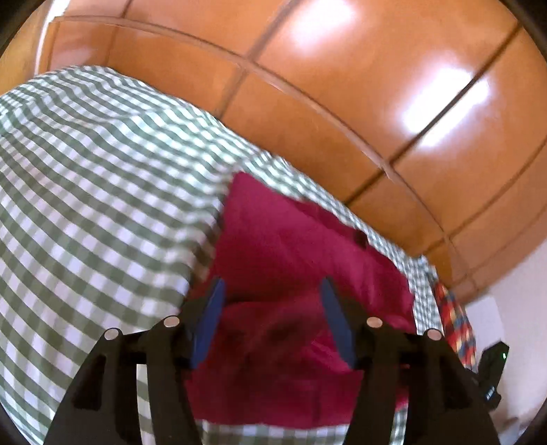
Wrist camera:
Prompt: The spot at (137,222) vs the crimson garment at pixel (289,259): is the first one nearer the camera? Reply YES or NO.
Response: YES

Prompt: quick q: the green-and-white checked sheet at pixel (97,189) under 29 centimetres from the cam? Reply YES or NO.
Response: YES

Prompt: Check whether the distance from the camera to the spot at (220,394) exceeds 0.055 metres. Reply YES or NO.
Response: YES

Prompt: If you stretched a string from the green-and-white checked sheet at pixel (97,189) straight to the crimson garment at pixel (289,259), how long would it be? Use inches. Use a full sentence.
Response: The distance from the green-and-white checked sheet at pixel (97,189) to the crimson garment at pixel (289,259) is 9.5 inches.

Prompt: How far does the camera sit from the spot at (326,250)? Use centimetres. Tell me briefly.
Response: The spot at (326,250) sits 28.1 centimetres from the camera.

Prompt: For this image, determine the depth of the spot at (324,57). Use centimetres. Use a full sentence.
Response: From where the picture was taken, the spot at (324,57) is about 31.7 centimetres away.

